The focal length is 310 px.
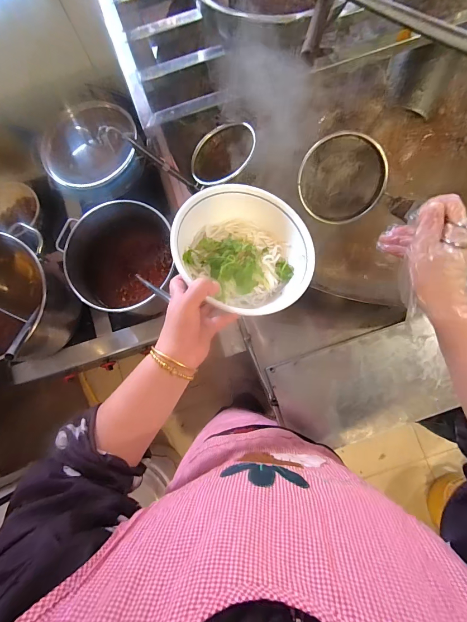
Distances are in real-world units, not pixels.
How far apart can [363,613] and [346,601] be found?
1.1cm

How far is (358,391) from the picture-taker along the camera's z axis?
1.895 ft

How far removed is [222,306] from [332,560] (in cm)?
26.2

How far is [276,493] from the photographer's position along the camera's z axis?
26.7 centimetres

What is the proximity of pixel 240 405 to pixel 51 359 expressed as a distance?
0.776m

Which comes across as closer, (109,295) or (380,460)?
(109,295)

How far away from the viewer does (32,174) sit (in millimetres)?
1054

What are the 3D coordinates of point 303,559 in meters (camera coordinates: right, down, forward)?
(0.048, 0.170, 0.215)

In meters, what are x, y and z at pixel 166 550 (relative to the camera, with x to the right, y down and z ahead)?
(-0.047, 0.170, 0.221)

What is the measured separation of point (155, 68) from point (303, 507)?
2.304 ft

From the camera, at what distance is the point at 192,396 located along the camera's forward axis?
1387 millimetres

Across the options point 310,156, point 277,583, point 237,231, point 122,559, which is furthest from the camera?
point 310,156

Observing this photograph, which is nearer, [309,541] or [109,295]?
[309,541]

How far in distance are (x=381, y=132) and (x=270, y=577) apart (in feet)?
2.593

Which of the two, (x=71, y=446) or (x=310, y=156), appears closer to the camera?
(x=71, y=446)

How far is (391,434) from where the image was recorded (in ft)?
4.380

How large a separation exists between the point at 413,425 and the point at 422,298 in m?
1.202

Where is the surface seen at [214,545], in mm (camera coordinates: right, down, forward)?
(-13, 163, 218)

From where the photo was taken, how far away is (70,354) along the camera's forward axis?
1046mm

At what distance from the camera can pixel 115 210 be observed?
881 mm

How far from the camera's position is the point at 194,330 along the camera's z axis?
1.221 ft

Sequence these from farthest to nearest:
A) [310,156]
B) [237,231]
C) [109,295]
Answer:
[109,295] > [310,156] > [237,231]

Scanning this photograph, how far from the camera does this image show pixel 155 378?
372mm
